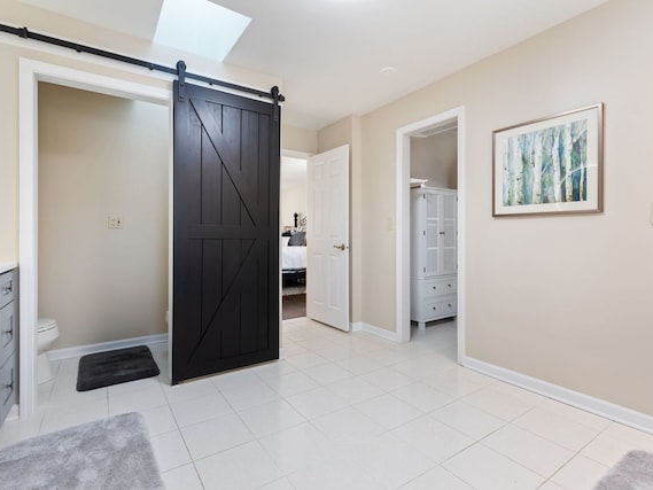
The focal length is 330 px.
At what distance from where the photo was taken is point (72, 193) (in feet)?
9.69

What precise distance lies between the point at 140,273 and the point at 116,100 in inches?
66.7

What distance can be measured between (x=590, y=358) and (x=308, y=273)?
117 inches

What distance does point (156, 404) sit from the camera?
7.02 feet

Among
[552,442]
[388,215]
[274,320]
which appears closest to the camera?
[552,442]

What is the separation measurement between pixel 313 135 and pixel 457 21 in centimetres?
247

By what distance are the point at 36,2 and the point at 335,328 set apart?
12.3ft

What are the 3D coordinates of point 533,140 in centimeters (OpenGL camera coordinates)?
(146, 74, -241)

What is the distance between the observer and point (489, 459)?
1.68 meters

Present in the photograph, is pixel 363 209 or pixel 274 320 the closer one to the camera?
pixel 274 320

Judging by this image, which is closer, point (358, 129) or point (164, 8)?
point (164, 8)

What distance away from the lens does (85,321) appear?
3.02m

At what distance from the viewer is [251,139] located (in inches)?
109

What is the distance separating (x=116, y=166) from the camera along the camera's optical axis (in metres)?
3.15

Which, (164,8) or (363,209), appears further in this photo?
(363,209)

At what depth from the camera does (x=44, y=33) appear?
2.03 m

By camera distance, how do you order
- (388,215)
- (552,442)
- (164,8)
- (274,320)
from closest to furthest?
(552,442) → (164,8) → (274,320) → (388,215)

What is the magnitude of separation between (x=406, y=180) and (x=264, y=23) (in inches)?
78.3

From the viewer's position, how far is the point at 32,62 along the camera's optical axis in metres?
1.98

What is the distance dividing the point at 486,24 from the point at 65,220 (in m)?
3.71

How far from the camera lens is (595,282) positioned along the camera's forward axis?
2161mm

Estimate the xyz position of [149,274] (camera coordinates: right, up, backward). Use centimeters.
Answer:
(-181, -31, -334)

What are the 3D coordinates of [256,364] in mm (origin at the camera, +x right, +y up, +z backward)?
(-604, -1024, -2834)
